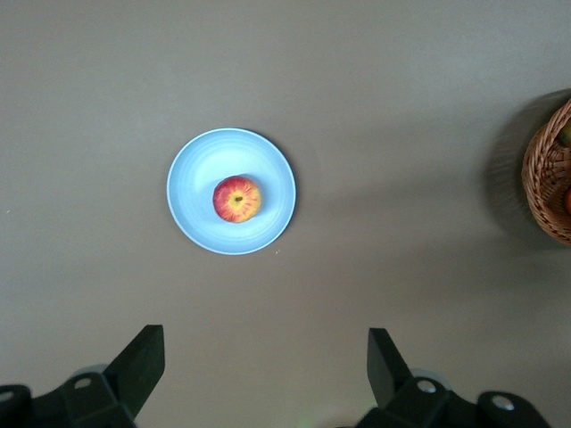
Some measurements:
The direct distance between the pale blue plate at (201,223) and the red apple at (236,197) works out to one hundred five millimetres.
In this image, the depth of the pale blue plate at (201,223) is roughly five hundred sixty-five millimetres.
Seen from the camera, the red apple at (236,197) lies at a depth of four hundred ninety-five millimetres.
As the crow flies, the spot at (182,251) to the spot at (376,385) is four hundred ninety-eight millimetres.
The distance from the camera to the spot at (302,283) is five hundred ninety-six millimetres.
The camera sees the spot at (182,251) at a depth of five hundred eighty-six millimetres.
The picture puts the spot at (425,32) at a depth of four hundred ninety-four millimetres.
